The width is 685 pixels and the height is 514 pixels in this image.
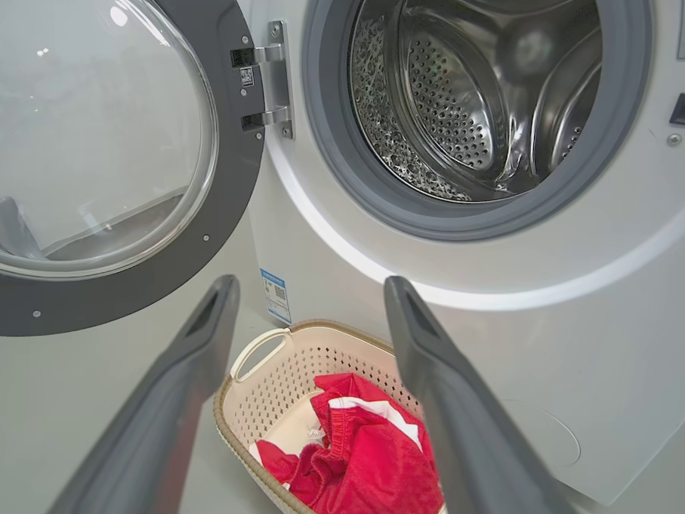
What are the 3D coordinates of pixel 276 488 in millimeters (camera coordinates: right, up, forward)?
(-62, -216, 344)

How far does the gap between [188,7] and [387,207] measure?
0.292 meters

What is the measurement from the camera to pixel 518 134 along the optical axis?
0.663 meters

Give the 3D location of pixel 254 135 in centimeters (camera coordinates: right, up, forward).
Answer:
(-10.7, 14.7, 44.0)

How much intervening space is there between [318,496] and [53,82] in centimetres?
48.6

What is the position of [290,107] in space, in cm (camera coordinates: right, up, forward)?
(-6.6, 18.7, 45.9)

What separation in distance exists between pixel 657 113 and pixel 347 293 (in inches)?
14.59

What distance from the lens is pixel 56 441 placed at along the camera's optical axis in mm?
520

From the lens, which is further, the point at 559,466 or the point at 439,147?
the point at 439,147

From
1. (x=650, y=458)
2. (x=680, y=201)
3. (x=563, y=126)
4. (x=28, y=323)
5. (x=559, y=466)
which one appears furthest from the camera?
(x=563, y=126)

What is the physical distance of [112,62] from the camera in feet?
0.961

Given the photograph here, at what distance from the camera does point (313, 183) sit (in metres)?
0.503

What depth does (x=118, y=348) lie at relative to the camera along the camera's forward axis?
0.681m

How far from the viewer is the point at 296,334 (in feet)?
1.740

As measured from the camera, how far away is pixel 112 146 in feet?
1.048

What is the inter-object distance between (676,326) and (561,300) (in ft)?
0.264

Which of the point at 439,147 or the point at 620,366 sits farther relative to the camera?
the point at 439,147

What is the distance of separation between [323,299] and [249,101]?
1.001 feet

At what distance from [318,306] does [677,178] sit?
438 mm

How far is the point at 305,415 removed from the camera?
0.555 meters

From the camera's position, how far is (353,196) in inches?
18.51

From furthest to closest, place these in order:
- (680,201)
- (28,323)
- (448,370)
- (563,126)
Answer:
(563,126), (28,323), (680,201), (448,370)
